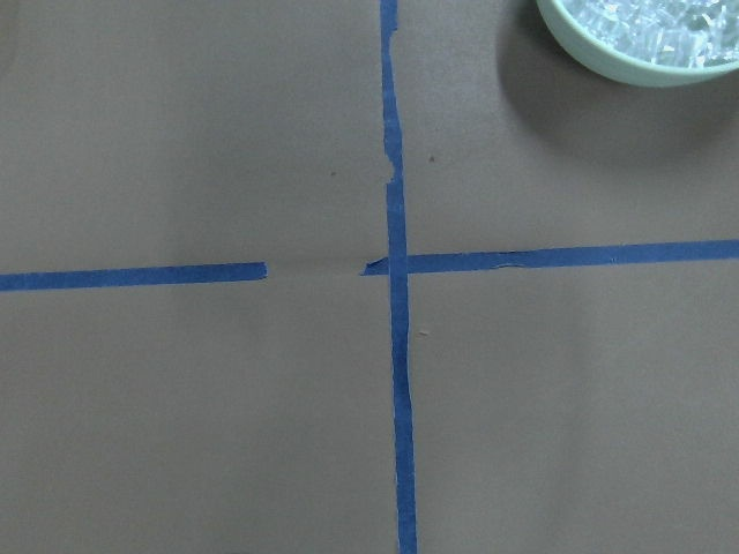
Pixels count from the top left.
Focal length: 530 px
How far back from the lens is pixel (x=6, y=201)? Close to 30.6 centimeters.
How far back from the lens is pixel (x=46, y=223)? Close to 30.3 centimeters.
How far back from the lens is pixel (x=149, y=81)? Close to 30.6 centimeters.
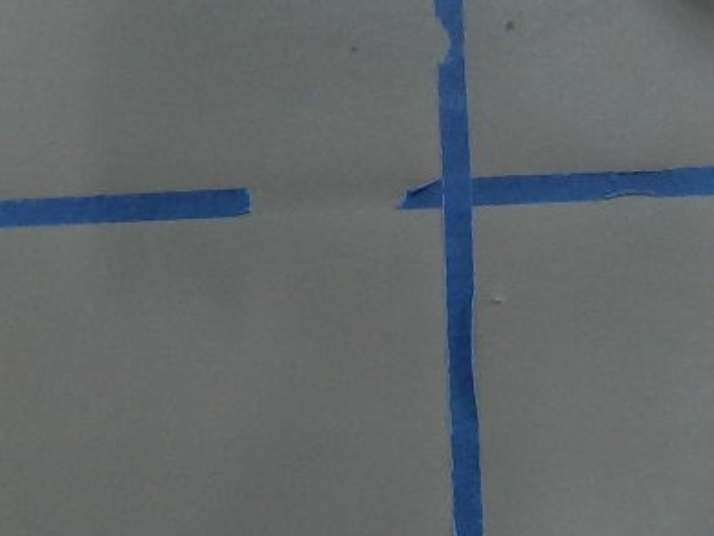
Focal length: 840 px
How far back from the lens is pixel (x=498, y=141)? Close to 28.6 centimeters.
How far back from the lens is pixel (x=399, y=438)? Close to 29.0 centimeters.
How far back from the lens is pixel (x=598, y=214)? Close to 28.2 centimeters.
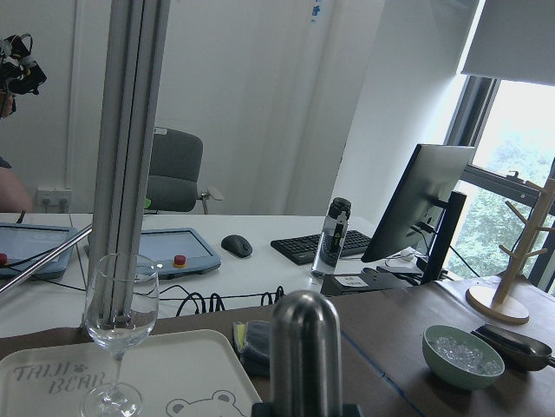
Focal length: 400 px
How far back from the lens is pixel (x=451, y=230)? Close to 112.7 centimeters.
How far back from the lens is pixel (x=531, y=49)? Close to 212.9 centimeters.
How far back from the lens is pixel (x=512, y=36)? Close to 221.0 centimeters.
